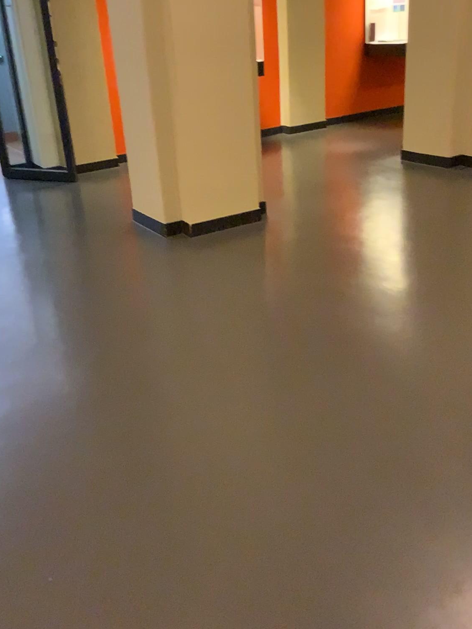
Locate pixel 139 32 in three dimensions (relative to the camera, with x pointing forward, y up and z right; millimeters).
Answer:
(4020, 1739, -594)

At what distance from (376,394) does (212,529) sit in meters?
0.90

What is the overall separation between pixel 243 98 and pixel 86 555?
10.7ft

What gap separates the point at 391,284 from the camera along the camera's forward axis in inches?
138

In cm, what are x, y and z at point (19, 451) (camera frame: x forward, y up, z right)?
(238, -48, -76)

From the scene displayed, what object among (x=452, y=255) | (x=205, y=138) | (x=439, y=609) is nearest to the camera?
(x=439, y=609)

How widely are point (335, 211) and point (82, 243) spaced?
1.78m

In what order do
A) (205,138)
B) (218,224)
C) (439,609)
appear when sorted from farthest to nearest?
(218,224) > (205,138) > (439,609)

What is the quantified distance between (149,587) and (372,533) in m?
0.63

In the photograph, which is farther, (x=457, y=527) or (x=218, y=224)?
(x=218, y=224)

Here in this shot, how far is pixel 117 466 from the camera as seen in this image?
7.44 ft

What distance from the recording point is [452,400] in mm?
2494

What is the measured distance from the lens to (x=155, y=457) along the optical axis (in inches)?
90.7

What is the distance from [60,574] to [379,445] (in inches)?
42.5

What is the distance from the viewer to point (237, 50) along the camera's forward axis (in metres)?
4.24

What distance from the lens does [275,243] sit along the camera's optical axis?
423 centimetres

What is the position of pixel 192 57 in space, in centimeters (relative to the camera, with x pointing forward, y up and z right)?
(408, 160, -27)

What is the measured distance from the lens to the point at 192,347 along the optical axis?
3018mm

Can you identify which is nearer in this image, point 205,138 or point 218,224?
point 205,138

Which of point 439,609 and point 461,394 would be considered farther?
point 461,394

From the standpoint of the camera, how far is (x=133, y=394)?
269 centimetres

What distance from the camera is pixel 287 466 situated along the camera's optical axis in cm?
221

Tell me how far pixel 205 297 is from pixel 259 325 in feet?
1.52
